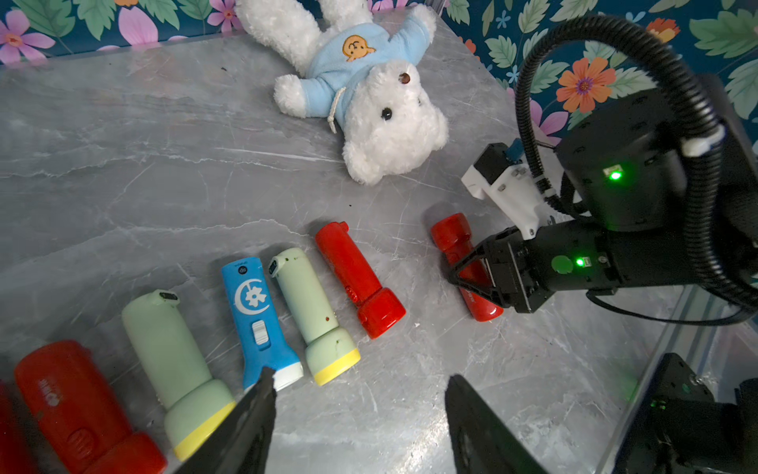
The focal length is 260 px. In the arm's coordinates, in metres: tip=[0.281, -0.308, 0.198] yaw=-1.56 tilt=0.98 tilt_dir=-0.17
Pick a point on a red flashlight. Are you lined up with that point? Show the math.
Red flashlight: pixel (356, 279)
Where the gripper would land, going straight down: (317, 389)
Gap right in the image ≈ 0.029 m
Gap up in the image ≈ 0.092 m
Image right, in the arm's axes = (cos(yaw), sin(yaw)) = (cos(-1.56), sin(-1.56)) = (0.011, -1.000)
Image up, in the arm's axes = (-sin(yaw), cos(yaw)) = (1.000, 0.011)
Move = gap right · image right + gap up · image up = 0.029 · (0.011, -1.000) + 0.092 · (1.000, 0.011) = (0.092, -0.028) m
Target = tip + move = (0.281, -0.308) + (0.092, -0.028) = (0.373, -0.336) m
Distance to move = √(0.092² + (-0.028)²) = 0.096 m
Lined up (within 0.02 m)? 0.096 ≥ 0.02, so no
